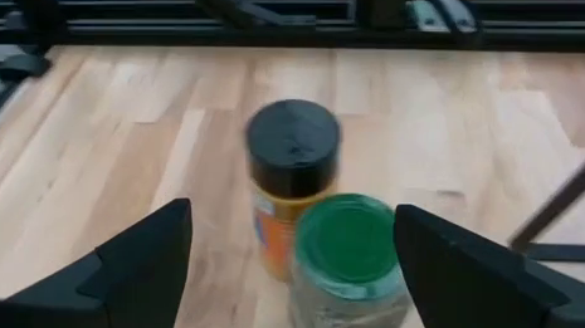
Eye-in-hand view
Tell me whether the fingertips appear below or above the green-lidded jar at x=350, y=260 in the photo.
Above

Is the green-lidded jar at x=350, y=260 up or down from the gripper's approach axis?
Down

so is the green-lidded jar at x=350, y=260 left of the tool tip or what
Nope

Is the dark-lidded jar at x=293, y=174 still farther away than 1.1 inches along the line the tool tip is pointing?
Yep

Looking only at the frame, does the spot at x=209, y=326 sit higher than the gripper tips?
Nope

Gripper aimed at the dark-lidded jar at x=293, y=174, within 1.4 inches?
Yep

